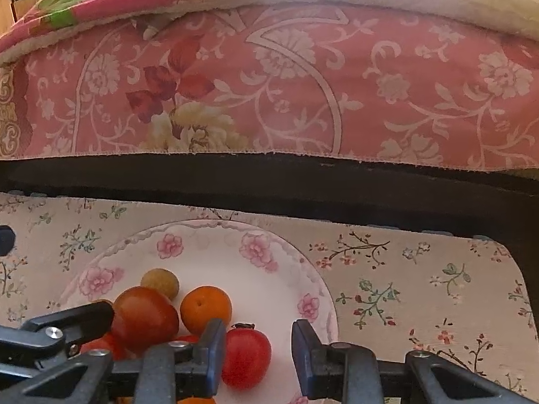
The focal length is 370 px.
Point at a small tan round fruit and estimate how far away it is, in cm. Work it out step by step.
Position in the image: (161, 281)
Edge pixels: (145, 273), (179, 290)
Apparent span = √((179 − 145)² + (290 − 273)²) = 38 px
Physical span ≈ 2.6 cm
Depth = focal length × physical span / apparent span = 370 × 2.6 / 38 = 25.3 cm
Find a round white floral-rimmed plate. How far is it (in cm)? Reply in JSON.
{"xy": [274, 286], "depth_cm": 24.1}
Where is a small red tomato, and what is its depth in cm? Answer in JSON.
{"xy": [249, 352], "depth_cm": 19.3}
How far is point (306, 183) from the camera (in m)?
0.287
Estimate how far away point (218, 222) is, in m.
0.263
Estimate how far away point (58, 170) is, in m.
0.352
